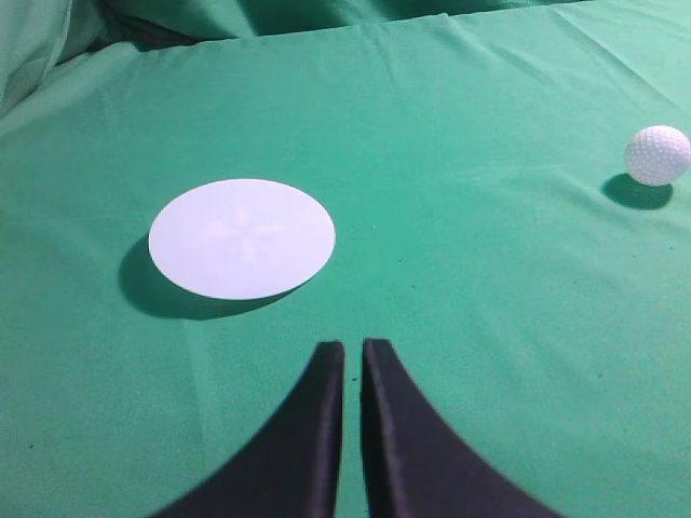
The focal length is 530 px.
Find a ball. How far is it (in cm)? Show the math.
Location: (659, 151)
Edges: (658, 126), (658, 186)
Size in pixels = 186 - 126 = 60 px
Actual size ≈ 3.8 cm
Depth = focal length * actual size / size in pixels = 530 * 3.8 / 60 = 33.6 cm
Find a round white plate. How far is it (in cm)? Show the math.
Location: (233, 240)
Edges: (149, 239), (334, 239)
Size in pixels = 334 - 149 = 185 px
Actual size ≈ 11.6 cm
Depth = focal length * actual size / size in pixels = 530 * 11.6 / 185 = 33.2 cm
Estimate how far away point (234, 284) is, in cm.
31.0
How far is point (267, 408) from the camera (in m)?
0.253
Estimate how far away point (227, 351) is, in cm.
28.0
